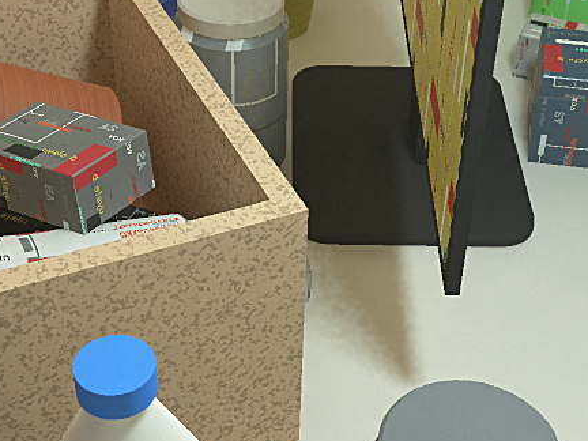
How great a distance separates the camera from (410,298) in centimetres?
76.5

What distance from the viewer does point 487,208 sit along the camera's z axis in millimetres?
823

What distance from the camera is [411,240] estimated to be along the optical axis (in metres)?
0.800

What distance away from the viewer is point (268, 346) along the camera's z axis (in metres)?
0.612

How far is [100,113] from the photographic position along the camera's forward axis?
714 mm

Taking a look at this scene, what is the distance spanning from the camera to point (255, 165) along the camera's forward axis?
59.0 centimetres

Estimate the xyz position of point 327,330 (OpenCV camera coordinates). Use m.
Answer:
(0.021, 0.069, 0.741)

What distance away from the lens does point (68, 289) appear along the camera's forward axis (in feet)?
1.739

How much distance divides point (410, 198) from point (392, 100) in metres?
0.125

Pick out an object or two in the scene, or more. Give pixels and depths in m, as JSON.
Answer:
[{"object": "box", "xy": [60, 166], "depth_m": 0.596}, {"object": "monitor", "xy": [452, 70], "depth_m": 0.616}]

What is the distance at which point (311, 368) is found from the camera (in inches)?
28.15

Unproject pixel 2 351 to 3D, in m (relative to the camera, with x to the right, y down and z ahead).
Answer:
(-0.134, 0.060, 0.536)
